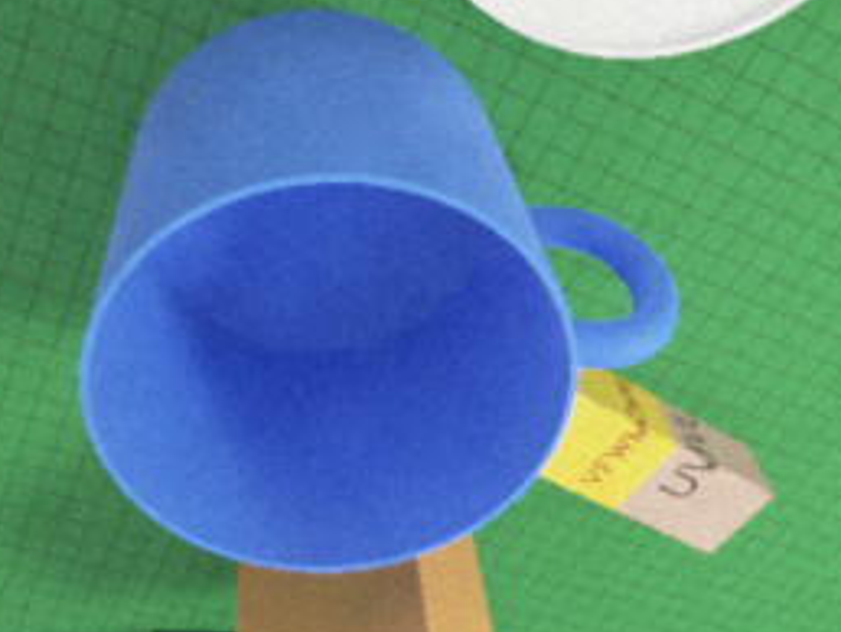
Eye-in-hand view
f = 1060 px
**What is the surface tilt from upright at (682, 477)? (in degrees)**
90°

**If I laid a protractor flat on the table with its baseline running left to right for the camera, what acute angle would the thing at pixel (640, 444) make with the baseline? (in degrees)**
34°

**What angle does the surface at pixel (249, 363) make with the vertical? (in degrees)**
1°

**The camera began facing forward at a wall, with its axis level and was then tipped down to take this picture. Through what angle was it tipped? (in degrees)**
56°

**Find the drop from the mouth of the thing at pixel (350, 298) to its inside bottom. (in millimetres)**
83 mm

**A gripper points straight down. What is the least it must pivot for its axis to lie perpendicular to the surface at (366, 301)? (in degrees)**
0°

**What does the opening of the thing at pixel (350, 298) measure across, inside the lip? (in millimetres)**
94 mm

